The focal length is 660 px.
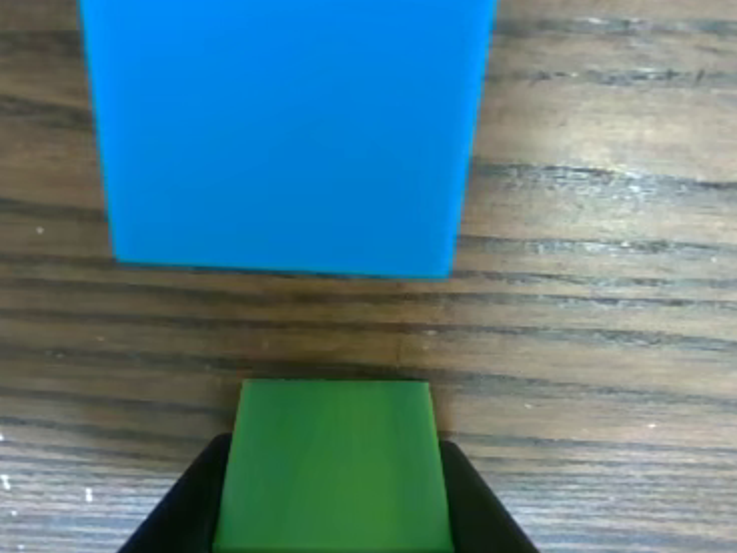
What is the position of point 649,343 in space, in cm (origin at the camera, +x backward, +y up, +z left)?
(-8.9, -0.9, -3.7)

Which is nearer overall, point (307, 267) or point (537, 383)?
point (307, 267)

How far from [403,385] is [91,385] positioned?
0.044 meters

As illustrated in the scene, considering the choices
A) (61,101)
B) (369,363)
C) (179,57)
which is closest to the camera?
(179,57)

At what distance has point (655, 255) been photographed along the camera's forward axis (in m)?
0.082

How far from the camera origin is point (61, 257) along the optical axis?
0.079 m

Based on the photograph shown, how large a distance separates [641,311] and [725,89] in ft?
0.095

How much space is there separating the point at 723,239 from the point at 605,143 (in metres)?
0.021

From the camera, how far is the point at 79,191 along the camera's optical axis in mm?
74

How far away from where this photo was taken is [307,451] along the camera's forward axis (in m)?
0.080

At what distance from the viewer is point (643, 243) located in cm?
8.1

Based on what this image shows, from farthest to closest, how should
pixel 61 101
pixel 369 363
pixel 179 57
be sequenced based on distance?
pixel 369 363
pixel 61 101
pixel 179 57

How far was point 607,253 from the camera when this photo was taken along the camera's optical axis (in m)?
0.082

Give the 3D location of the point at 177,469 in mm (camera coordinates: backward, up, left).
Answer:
(-99, -30, 29)

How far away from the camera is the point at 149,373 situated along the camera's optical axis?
8.9 centimetres

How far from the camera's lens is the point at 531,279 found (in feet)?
0.273

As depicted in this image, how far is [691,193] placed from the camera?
7.8cm

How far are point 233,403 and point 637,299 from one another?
56mm

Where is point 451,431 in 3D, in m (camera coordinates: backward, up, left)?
(-0.097, -0.023, -0.012)

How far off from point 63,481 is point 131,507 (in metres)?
0.011

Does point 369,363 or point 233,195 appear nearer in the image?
point 233,195

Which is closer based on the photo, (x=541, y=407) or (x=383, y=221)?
(x=383, y=221)

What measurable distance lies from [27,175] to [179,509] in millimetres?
42
